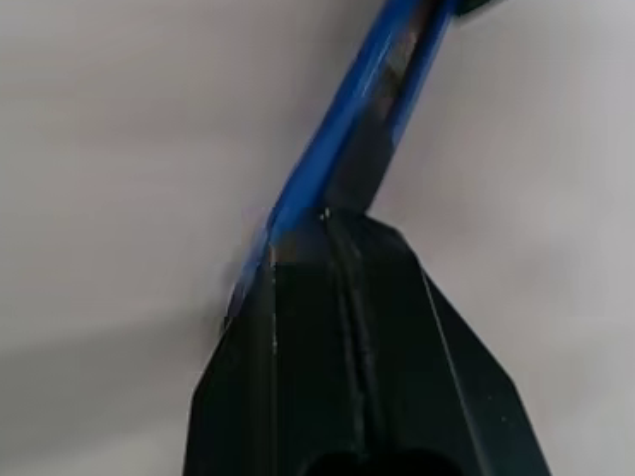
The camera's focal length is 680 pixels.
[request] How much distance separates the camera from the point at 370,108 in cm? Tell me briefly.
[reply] Somewhere near 10.9 cm.
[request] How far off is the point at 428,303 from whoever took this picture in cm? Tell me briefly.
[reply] Depth: 7.0 cm.
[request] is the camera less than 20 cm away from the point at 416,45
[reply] yes
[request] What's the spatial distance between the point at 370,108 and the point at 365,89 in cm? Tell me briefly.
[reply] Roughly 0.3 cm in a straight line.
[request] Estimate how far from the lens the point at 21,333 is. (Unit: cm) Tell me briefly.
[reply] About 9.8 cm.
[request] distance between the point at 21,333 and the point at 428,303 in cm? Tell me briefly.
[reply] approx 6.1 cm
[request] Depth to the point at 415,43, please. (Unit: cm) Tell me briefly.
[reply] Around 12.1 cm.
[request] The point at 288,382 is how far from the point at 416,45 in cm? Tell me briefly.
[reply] Around 8.0 cm, point to point.
